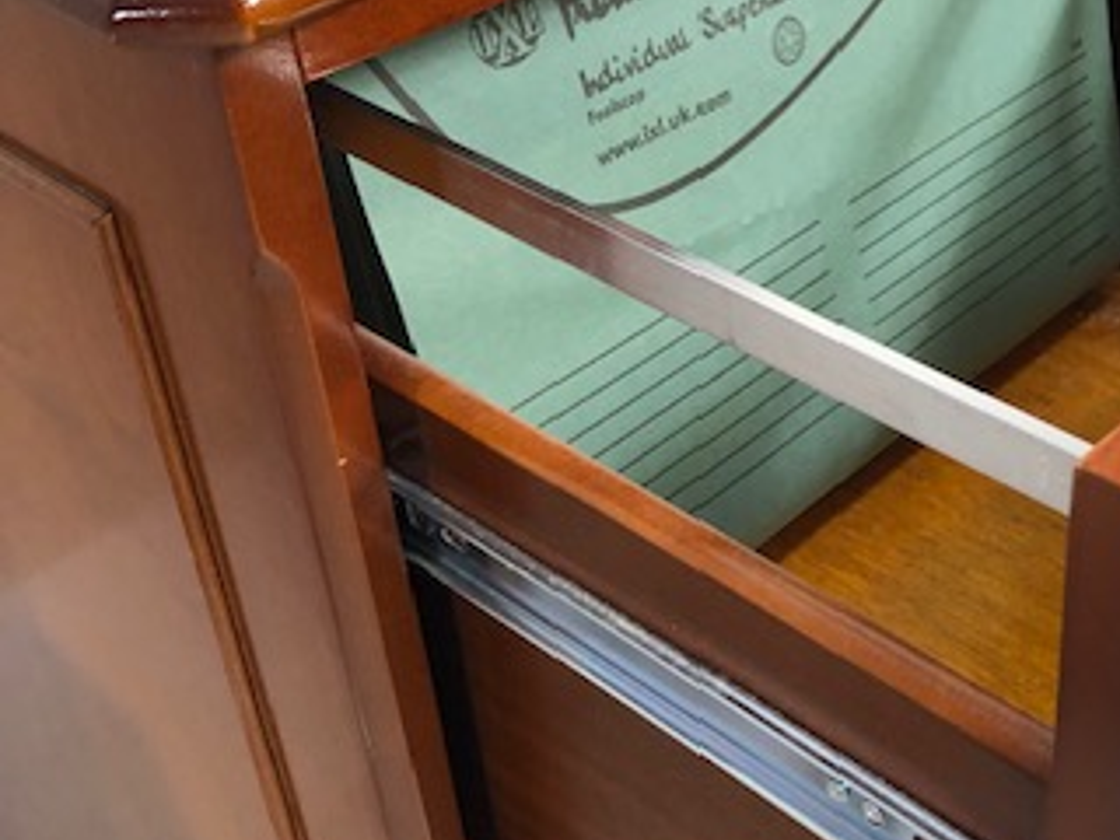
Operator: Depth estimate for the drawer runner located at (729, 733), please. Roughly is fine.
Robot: Close to 0.96 meters.
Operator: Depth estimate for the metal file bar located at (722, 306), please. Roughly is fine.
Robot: Close to 0.90 meters.
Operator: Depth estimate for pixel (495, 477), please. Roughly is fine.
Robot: Close to 0.97 meters.
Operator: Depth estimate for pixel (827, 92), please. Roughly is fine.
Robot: Close to 1.23 meters.
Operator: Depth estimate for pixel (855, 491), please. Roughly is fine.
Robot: Close to 1.31 meters.
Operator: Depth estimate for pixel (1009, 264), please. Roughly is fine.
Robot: Close to 1.36 meters.
